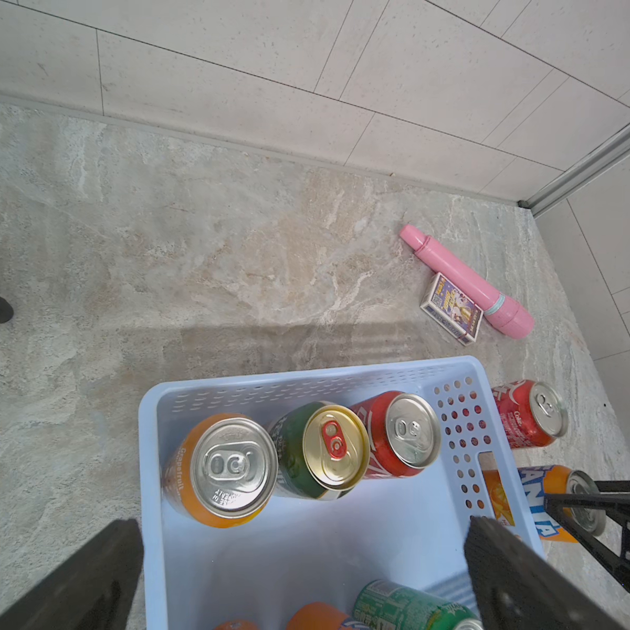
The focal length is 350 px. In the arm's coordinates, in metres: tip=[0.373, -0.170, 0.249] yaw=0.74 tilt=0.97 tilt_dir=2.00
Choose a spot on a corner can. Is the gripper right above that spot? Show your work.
Corner can: pixel (222, 468)
Where the gripper would land: (214, 517)
Gap right in the picture ≈ 0.003 m
Gap up in the picture ≈ 0.024 m
Picture right, in the arm's axes = (cos(yaw), sin(yaw)) = (cos(0.74), sin(0.74)) = (0.738, 0.674)
Picture up, in the arm's axes = (-sin(yaw), cos(yaw)) = (-0.674, 0.738)
Move = gap right * picture right + gap up * picture up = 0.003 * (0.738, 0.674) + 0.024 * (-0.674, 0.738) = (-0.014, 0.020) m
New position = tip + move = (0.373, -0.170) + (-0.014, 0.020) = (0.359, -0.150) m
Distance to move = sqrt((-0.014)^2 + 0.020^2) = 0.024 m
Lined up (within 0.02 m)? 0.024 >= 0.02, so no
